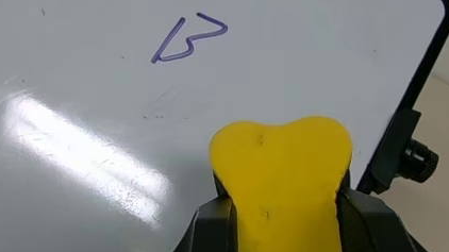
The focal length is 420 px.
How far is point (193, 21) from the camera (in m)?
0.169
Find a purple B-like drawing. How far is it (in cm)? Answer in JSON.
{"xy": [222, 30], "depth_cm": 17.0}
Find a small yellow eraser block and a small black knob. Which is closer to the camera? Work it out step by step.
Small yellow eraser block: pixel (282, 173), depth ≈ 10.2 cm
Small black knob: pixel (418, 161), depth ≈ 16.1 cm
Comparison: 10.2 < 16.1
Answer: small yellow eraser block
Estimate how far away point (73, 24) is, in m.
0.162
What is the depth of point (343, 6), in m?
0.179
